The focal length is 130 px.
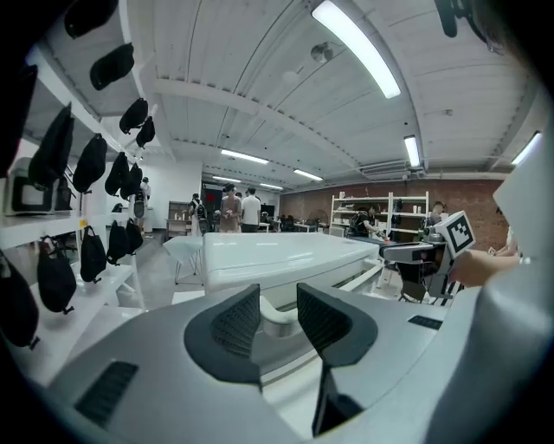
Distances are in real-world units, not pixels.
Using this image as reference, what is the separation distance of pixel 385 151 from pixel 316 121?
1927 mm

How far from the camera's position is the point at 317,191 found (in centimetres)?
494.3

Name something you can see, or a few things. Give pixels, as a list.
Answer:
- white door handle (279, 318)

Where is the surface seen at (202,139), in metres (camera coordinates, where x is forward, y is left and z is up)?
(2.736, 1.909, 2.074)

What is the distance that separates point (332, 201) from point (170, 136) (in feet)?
17.203

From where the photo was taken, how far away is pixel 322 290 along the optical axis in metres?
0.089

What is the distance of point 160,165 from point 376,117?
5537 mm

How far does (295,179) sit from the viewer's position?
5.067 meters

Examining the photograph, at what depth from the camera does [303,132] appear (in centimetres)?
225.2

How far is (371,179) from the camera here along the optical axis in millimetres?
3594

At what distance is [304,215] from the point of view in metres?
5.114

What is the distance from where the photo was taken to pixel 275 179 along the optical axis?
5179mm

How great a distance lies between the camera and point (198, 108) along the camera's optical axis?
168.3 centimetres

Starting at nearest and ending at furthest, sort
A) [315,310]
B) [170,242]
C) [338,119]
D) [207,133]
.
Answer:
[315,310], [170,242], [338,119], [207,133]

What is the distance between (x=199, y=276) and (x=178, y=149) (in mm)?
3549

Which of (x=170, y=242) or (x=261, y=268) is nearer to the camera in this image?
(x=261, y=268)

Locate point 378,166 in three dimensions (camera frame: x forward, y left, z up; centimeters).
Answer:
(294.8, -281.5, 149.8)

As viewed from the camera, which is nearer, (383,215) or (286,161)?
(383,215)
